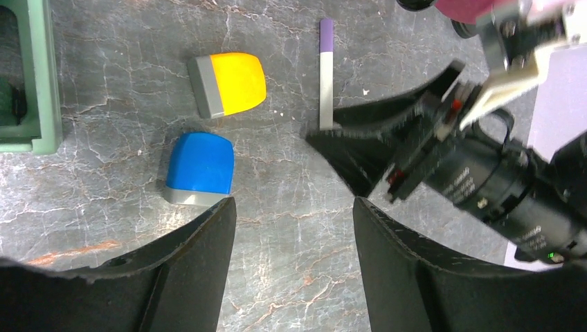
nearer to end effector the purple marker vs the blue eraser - the blue eraser
